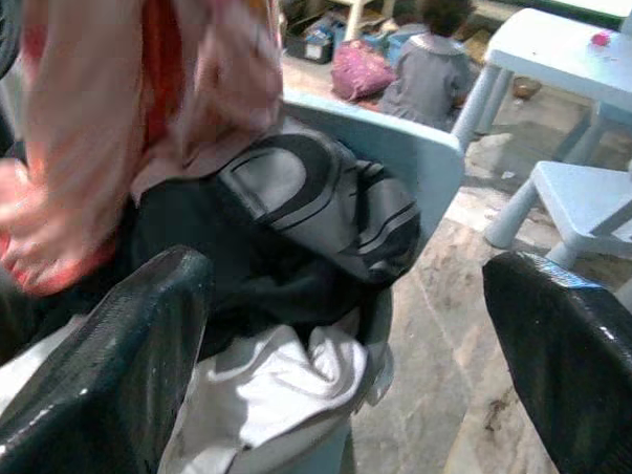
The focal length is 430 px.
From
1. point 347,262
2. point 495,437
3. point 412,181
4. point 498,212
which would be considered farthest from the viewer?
point 498,212

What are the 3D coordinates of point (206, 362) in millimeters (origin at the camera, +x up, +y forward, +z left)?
(-77, 256, 67)

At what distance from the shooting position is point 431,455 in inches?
32.64

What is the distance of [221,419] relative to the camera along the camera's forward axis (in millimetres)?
253

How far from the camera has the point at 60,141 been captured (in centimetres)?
21.5

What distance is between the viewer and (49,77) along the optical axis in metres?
0.195

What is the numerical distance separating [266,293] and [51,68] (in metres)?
0.146

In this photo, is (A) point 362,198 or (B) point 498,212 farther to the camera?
(B) point 498,212

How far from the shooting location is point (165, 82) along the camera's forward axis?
231 mm

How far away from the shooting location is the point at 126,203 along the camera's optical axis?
252 mm

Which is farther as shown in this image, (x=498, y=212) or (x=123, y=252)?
(x=498, y=212)

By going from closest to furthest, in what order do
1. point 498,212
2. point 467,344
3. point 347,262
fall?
point 347,262 < point 467,344 < point 498,212

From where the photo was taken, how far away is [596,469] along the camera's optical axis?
6.5 cm

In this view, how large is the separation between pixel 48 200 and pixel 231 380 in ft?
0.482

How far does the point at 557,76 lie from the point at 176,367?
1305 millimetres

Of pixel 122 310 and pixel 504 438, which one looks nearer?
pixel 122 310

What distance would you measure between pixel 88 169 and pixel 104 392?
205 millimetres

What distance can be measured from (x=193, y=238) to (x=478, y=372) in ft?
3.020

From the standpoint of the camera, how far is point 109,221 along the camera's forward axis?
24.6 cm

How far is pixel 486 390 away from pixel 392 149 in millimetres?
744

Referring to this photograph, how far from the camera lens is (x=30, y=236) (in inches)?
9.13

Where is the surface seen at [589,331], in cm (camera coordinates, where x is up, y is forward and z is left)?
(-1.5, 6.6, -4.4)

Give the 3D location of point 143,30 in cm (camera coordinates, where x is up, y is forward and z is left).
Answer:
(10.2, 20.8, 8.6)
